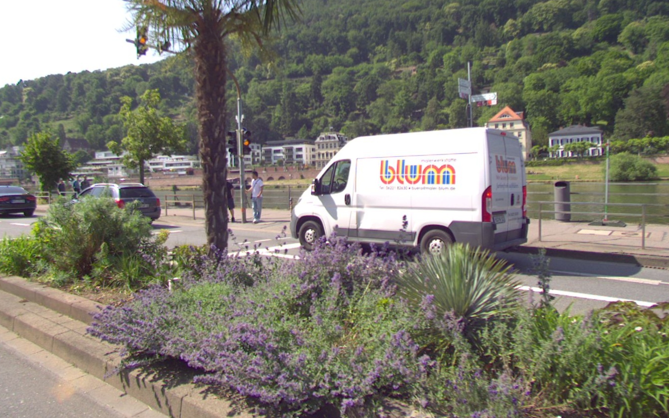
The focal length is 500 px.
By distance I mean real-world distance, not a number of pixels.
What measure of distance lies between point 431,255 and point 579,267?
2.66 m

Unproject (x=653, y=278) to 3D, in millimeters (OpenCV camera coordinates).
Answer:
(5026, 1049, 8056)

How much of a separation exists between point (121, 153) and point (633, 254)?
23150 millimetres

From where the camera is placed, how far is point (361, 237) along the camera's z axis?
32.6ft

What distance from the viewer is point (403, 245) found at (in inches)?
372

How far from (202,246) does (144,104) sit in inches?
689

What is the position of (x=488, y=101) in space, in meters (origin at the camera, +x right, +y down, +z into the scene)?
(4.75, -3.22, 15.30)

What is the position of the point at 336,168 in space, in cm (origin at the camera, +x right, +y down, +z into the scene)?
(3, -84, 1044)

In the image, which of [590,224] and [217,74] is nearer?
[217,74]

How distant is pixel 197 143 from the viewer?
15.8ft

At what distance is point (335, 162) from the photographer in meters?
10.3

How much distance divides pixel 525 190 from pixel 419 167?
7.36ft

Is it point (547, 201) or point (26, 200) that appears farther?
point (26, 200)

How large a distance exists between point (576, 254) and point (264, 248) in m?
6.56

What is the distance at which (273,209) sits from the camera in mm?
21323

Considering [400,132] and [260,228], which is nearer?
[400,132]

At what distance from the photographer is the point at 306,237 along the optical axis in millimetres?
10812

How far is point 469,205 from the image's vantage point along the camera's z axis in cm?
855

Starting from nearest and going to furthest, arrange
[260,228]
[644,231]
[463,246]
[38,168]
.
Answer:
[463,246] → [644,231] → [260,228] → [38,168]

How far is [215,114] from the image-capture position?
4780 millimetres

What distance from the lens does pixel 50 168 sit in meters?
32.3

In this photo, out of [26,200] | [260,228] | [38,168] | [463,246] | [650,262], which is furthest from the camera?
[38,168]

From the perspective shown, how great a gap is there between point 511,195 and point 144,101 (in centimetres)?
2290
